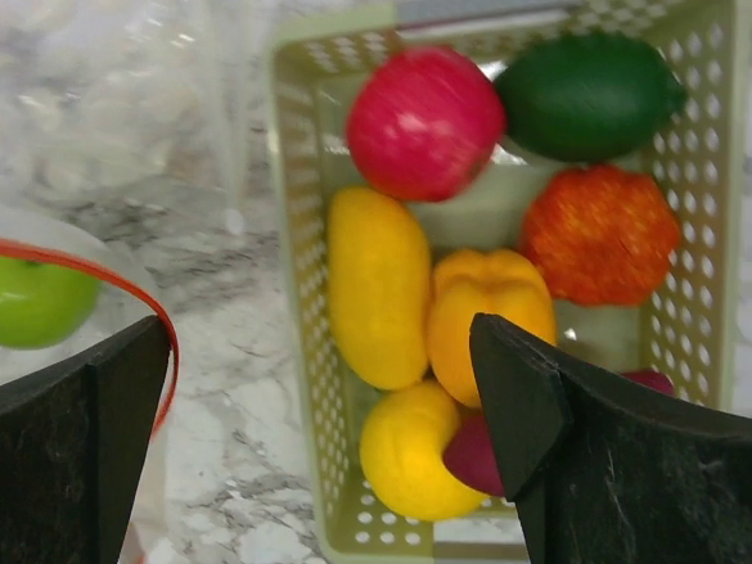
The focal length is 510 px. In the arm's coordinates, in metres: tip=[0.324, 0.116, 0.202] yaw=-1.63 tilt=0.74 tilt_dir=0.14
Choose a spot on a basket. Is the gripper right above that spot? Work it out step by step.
Basket: at (688, 8)
Where the gripper would land: (368, 258)
Error right in the picture ≈ 0.147 m
Error up in the picture ≈ 0.119 m
Picture right, in the arm's axes = (cos(yaw), sin(yaw)) = (cos(-1.63), sin(-1.63)) = (-0.059, -0.998)
Picture up, in the arm's axes = (-sin(yaw), cos(yaw)) = (0.998, -0.059)
Move = error right × picture right + error up × picture up = 0.147 × (-0.059, -0.998) + 0.119 × (0.998, -0.059) = (0.110, -0.154) m
Target = tip + move = (0.324, 0.116) + (0.110, -0.154) = (0.434, -0.038) m
Distance to move = √(0.110² + (-0.154)²) = 0.189 m
Lined up (within 0.02 m)? 0.189 ≥ 0.02, so no
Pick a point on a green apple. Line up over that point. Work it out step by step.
Green apple: at (19, 303)
Where the gripper would land: (368, 258)
Error right in the picture ≈ -0.192 m
Error up in the picture ≈ -0.024 m
Picture right, in the arm's axes = (cos(yaw), sin(yaw)) = (cos(-1.63), sin(-1.63)) = (-0.059, -0.998)
Picture up, in the arm's axes = (-sin(yaw), cos(yaw)) = (0.998, -0.059)
Move = error right × picture right + error up × picture up = -0.192 × (-0.059, -0.998) + (-0.024) × (0.998, -0.059) = (-0.013, 0.193) m
Target = tip + move = (0.324, 0.116) + (-0.013, 0.193) = (0.311, 0.309) m
Distance to move = √((-0.013)² + 0.193²) = 0.193 m
Already lined up (within 0.02 m)? 0.193 ≥ 0.02, so no
